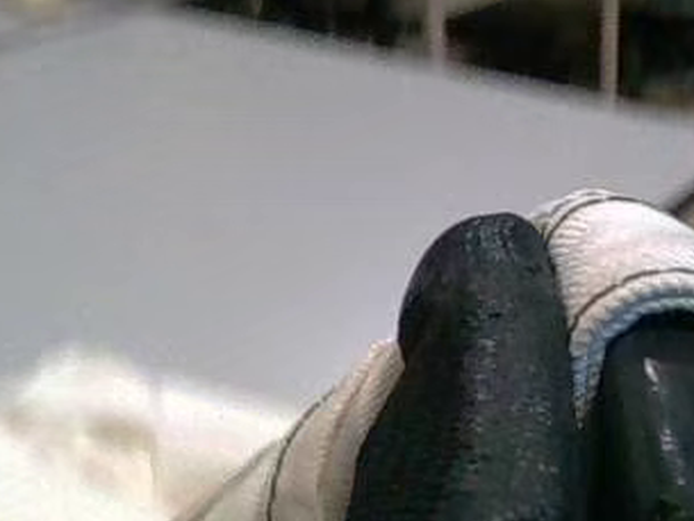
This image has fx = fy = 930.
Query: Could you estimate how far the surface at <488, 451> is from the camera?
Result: 0.060 m
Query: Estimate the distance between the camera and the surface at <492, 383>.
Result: 0.064 m
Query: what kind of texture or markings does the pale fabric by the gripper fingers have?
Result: it has a ribbed, woven-looking texture with thin dark lines running across it.
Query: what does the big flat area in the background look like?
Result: it's a plain, smooth grey surface that looks blurry.
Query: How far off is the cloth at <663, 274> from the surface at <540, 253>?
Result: 0.012 m
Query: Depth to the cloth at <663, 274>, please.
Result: 0.073 m
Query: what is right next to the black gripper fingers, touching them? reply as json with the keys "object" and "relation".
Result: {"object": "white fabric with dark lines", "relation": "next to the black gripper fingers"}
